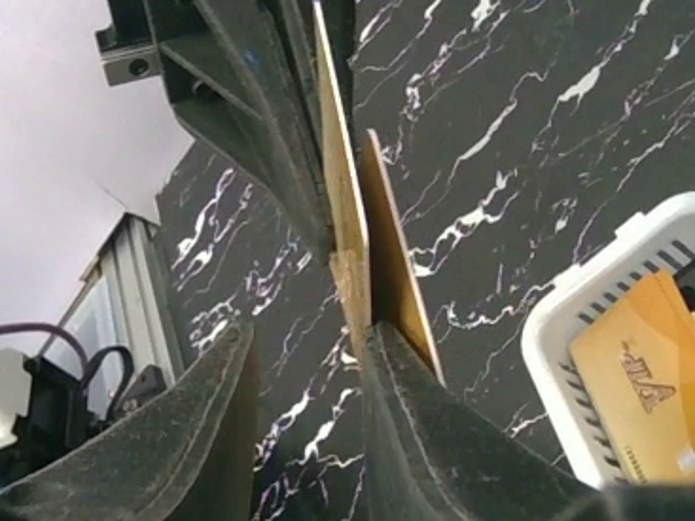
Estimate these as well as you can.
(1) Depth estimate for pixel (178, 89), please.
A. 15.1 cm B. 23.5 cm
Solution: B. 23.5 cm
(2) Along the viewing direction, how far away is pixel (110, 197)?
A. 85.0 cm B. 121.8 cm C. 41.4 cm D. 59.4 cm
Solution: A. 85.0 cm
(3) What is the distance between the camera and pixel (345, 357)?
A. 116.1 cm B. 52.8 cm C. 24.0 cm
Solution: B. 52.8 cm
(4) Would you say pixel (95, 336) or pixel (271, 82) is farther from the camera?
A. pixel (95, 336) B. pixel (271, 82)
Solution: A. pixel (95, 336)
(5) What's the depth to pixel (266, 14)?
A. 10.9 cm B. 19.3 cm
Solution: B. 19.3 cm
(6) From where this photo was taken, how far away is pixel (618, 260)?
A. 210.3 cm B. 64.2 cm C. 116.2 cm D. 35.5 cm
Solution: D. 35.5 cm
